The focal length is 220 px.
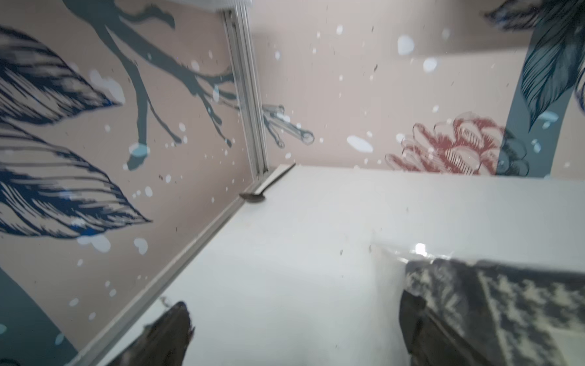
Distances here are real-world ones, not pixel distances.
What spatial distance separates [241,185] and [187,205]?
0.172 meters

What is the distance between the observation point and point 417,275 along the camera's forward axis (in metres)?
0.224

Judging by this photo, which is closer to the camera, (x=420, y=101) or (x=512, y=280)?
(x=512, y=280)

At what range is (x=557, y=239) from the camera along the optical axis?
28.2cm

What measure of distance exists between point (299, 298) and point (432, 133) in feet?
1.430

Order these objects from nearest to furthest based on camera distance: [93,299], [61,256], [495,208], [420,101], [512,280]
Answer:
[512,280]
[61,256]
[93,299]
[495,208]
[420,101]

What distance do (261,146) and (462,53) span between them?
1.532 ft

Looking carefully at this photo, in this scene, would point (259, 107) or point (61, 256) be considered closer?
point (61, 256)

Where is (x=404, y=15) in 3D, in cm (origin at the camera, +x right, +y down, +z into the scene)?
(21.4, -30.1, 42.0)

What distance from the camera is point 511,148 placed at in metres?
0.440

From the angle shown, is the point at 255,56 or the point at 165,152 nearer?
the point at 165,152

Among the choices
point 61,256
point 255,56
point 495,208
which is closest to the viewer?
point 61,256

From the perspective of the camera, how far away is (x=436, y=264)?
221 millimetres

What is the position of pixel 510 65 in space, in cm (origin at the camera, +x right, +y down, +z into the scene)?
(40.2, -20.3, 39.9)

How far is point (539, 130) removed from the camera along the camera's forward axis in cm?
41.6

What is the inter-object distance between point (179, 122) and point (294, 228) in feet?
0.870

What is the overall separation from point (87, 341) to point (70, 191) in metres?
0.178

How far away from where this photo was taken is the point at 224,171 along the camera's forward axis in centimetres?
51.0

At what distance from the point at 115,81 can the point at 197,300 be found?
0.285m

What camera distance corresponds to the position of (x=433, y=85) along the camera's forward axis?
1.465 feet

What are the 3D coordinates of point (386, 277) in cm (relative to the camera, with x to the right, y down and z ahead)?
(11.3, 10.6, 26.1)

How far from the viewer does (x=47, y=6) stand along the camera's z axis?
23.5 centimetres

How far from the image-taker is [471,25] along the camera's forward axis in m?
0.395
